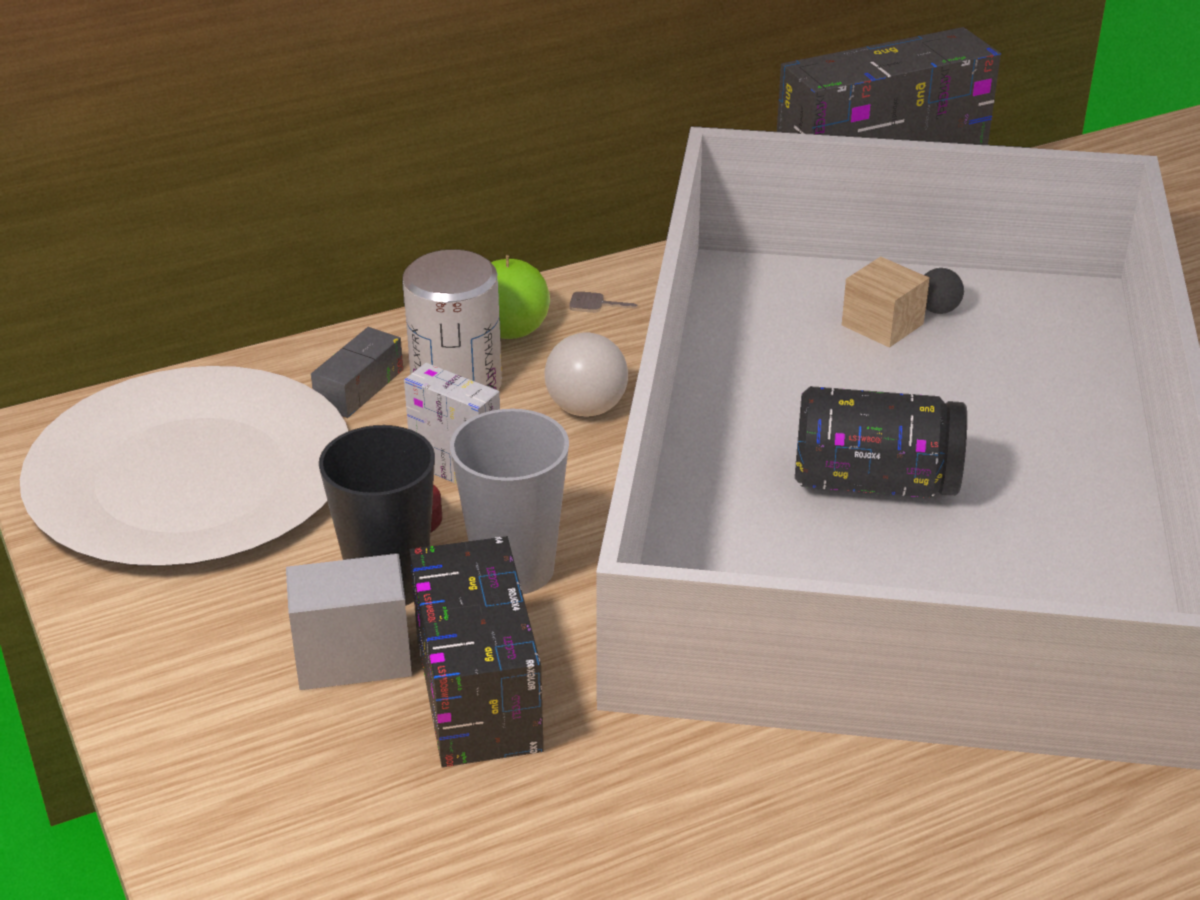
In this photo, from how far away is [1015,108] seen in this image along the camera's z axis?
219.6 centimetres

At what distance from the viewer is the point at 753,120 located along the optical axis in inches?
79.86

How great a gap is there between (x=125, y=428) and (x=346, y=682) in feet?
1.139

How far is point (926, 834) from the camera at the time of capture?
3.635ft

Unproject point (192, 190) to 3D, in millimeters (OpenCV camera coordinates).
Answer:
(-398, -253, 1769)

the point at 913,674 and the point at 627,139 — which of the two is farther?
the point at 627,139

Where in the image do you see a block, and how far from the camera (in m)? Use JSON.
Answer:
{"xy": [348, 621], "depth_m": 1.177}

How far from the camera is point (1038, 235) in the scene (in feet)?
5.242

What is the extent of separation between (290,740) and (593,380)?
39.2 cm

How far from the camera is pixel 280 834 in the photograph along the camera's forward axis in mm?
1109

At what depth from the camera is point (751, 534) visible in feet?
4.366

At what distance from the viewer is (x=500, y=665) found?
111.3 centimetres

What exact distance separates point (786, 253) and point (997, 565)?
1.460 ft

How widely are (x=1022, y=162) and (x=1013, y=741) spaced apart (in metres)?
0.598

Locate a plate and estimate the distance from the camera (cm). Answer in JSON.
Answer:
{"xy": [181, 465], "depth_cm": 139.6}

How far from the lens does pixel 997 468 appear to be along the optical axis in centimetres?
139.3

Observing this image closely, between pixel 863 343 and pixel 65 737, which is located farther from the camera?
pixel 65 737

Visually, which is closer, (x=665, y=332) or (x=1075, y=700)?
(x=1075, y=700)

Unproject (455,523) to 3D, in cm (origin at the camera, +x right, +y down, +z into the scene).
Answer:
(-10.7, 5.5, 134.6)
